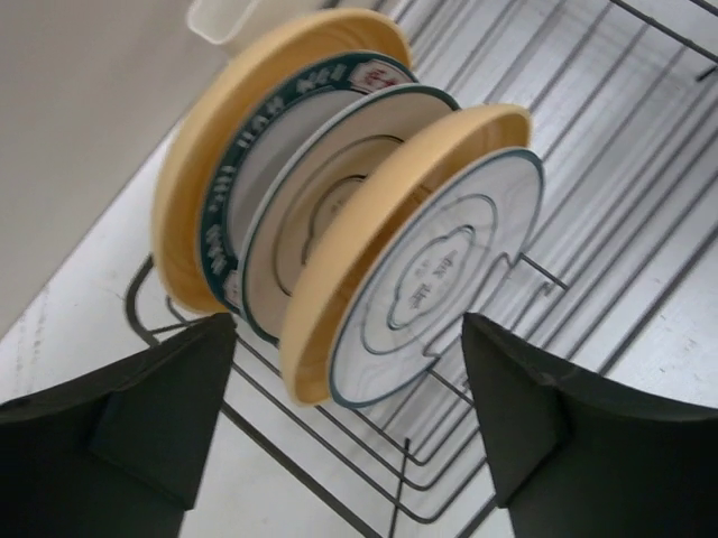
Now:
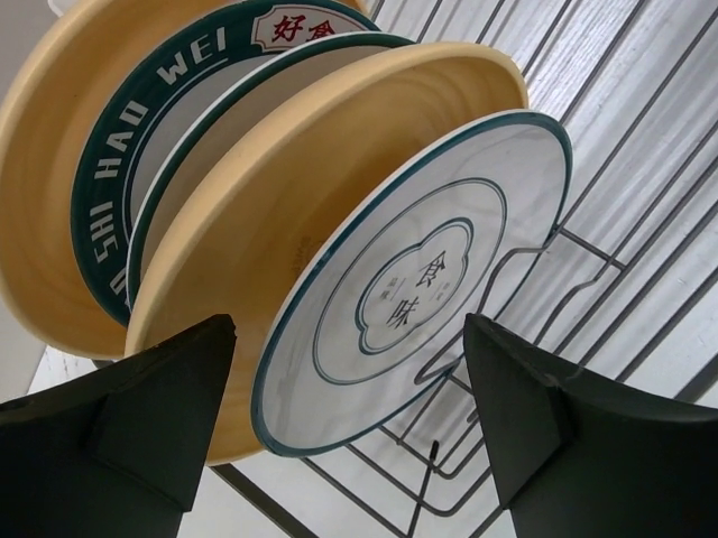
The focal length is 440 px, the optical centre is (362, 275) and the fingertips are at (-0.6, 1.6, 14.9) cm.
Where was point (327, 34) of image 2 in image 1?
[391, 86]
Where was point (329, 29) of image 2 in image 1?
[394, 82]
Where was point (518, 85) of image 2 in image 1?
[528, 130]
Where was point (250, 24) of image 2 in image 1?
[354, 67]
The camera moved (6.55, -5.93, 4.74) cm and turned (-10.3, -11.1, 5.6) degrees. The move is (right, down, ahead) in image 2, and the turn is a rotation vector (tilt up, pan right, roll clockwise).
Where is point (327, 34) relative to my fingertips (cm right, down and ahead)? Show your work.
In image 1: (391, 86)
Lens distortion: small
Corrected for the turn = (391, 86) rotated by (10.3, 11.1, -5.6) degrees = (461, -31)
Parallax in x = 461 − 327 = 134 px
Pixels from centre = 461 − 362 = 99 px
Depth = (focal length × move right − pixels from centre × move ahead) / parallax = (440 × 6.55 − 99 × 4.74) / 134 = (2882 − 469.26) / 134 = 2412.74 / 134 = 18.0 cm
Right of the camera ≈ -1.5 cm
Down from the camera ≈ -10.0 cm
Offset = (right, down, depth) − fingertips = (-1.5, -10.0, 18.0) − (-0.6, 1.6, 14.9) = (-0.9, -11.6, 3.1) cm
Between the fingers? no
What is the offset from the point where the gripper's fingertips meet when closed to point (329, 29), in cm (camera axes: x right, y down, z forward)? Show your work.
In image 1: (394, 82)
Lens distortion: small
Corrected for the turn = (394, 82) rotated by (10.3, 11.1, -5.6) degrees = (464, -37)
Parallax in x = 464 − 329 = 135 px
Pixels from centre = 464 − 362 = 102 px
Depth = (focal length × move right − pixels from centre × move ahead) / parallax = (440 × 6.55 − 102 × 4.74) / 135 = (2882 − 483.48) / 135 = 2398.52 / 135 = 17.8 cm
Right of the camera = (x − centre x) × depth / focal length = (329 − 362) × 17.8 / 440 = -1.3 cm
Down from the camera = (y − centre y) × depth / focal length = (29 − 275) × 17.8 / 440 = -10.0 cm
Offset = (right, down, depth) − fingertips = (-1.3, -10.0, 17.8) − (-0.6, 1.6, 14.9) = (-0.7, -11.6, 2.9) cm
Between the fingers? no
